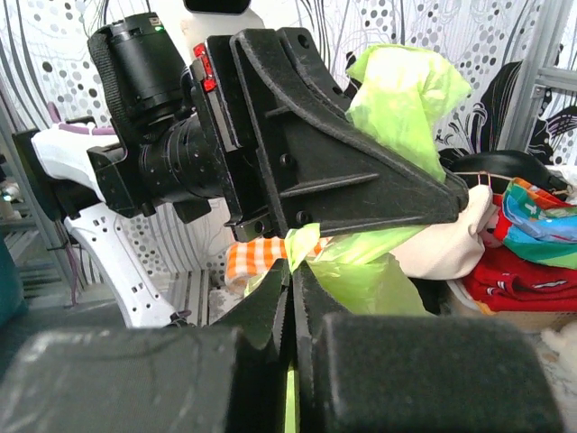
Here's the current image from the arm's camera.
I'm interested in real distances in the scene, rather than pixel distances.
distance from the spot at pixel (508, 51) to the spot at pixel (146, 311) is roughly 33.4 inches
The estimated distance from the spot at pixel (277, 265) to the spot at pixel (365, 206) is 1.7 inches.
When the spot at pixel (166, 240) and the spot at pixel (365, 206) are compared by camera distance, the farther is the spot at pixel (166, 240).
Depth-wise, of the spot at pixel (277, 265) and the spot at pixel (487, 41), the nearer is the spot at pixel (277, 265).
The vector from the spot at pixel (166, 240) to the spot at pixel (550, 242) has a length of 30.4 inches.
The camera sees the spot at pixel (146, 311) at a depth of 19.0 inches.
